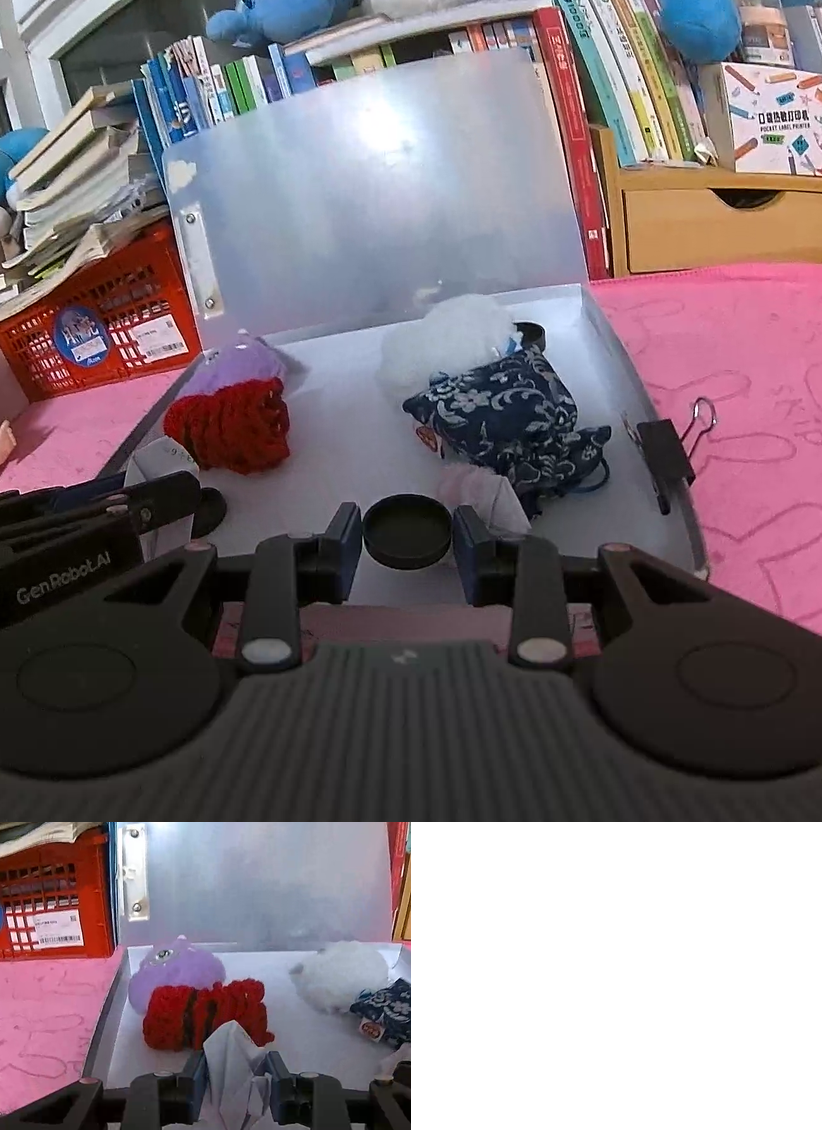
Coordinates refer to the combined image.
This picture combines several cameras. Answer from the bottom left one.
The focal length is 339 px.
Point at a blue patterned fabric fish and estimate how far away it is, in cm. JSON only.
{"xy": [410, 1015], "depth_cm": 23.3}
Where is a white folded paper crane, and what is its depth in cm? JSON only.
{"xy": [237, 1086], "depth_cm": 13.7}
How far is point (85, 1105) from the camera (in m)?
0.079
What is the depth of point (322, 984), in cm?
28.5
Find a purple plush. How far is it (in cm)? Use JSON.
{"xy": [175, 972], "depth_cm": 25.8}
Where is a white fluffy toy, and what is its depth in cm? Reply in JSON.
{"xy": [340, 975], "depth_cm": 28.3}
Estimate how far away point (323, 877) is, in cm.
37.1
